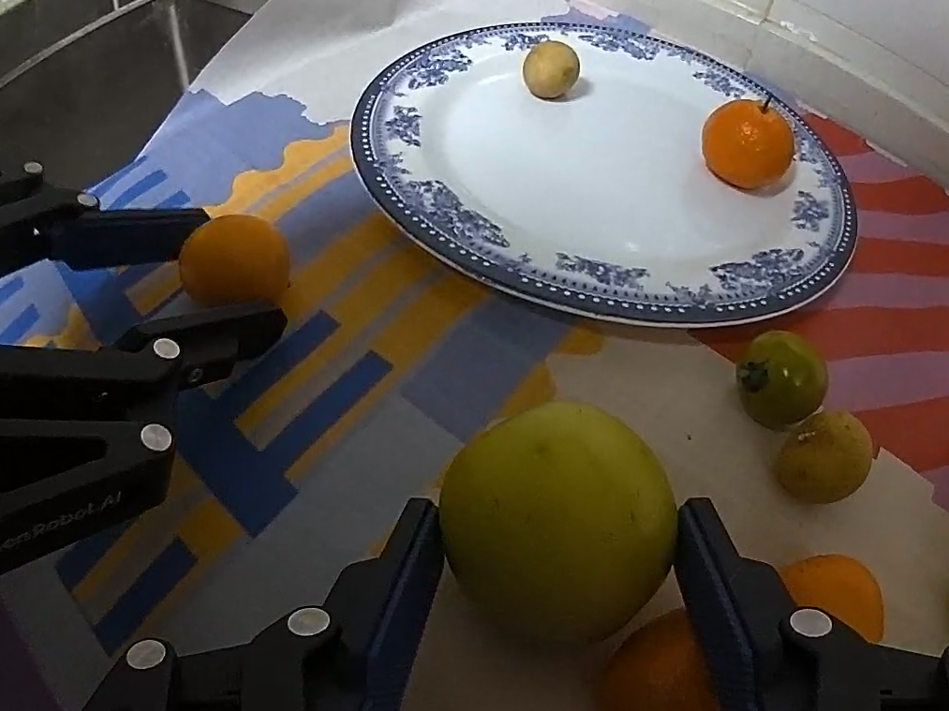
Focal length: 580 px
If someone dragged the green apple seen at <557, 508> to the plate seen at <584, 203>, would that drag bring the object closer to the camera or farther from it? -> farther
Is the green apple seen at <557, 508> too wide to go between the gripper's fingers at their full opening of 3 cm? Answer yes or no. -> yes
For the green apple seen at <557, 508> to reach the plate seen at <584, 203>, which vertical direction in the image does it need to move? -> up
